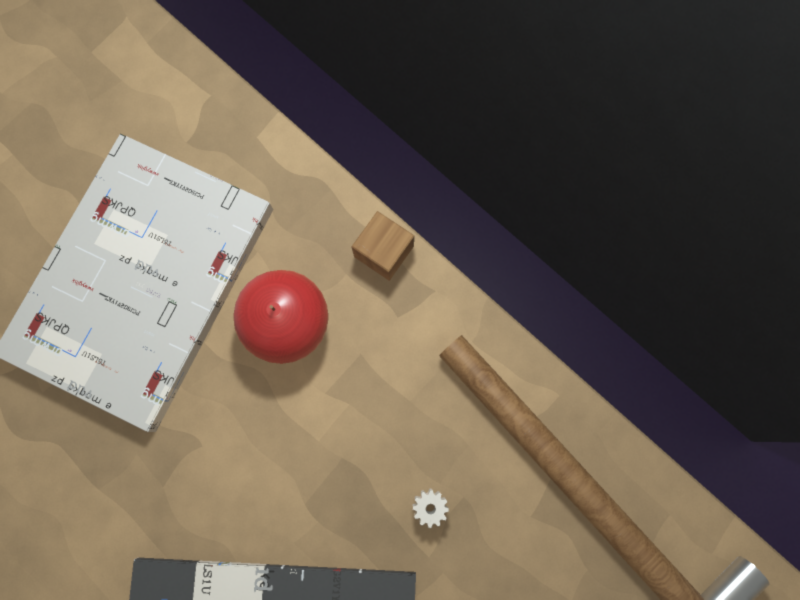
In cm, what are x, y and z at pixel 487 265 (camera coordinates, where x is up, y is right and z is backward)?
(7.5, 19.0, -155.8)

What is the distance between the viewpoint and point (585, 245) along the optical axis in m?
1.320

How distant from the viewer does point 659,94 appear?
2.687 ft

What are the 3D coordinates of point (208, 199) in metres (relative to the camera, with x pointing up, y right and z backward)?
(0.083, -0.157, -0.591)

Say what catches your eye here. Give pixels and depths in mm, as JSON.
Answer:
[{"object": "gear", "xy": [433, 514], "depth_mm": 544}]

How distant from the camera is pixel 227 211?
1.933ft

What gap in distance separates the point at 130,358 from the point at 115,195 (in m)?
0.136

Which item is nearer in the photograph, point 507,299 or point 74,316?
point 74,316

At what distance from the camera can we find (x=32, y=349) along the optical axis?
56.9 cm

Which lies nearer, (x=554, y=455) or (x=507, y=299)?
(x=554, y=455)

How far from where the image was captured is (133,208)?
590 millimetres

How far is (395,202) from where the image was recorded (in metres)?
1.586

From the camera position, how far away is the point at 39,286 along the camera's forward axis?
22.77 inches

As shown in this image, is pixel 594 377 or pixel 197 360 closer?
pixel 197 360

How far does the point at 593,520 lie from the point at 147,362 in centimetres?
36.5

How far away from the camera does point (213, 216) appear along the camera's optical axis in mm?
589

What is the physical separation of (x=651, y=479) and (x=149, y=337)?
0.412 meters

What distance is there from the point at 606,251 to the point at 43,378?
96.8 cm
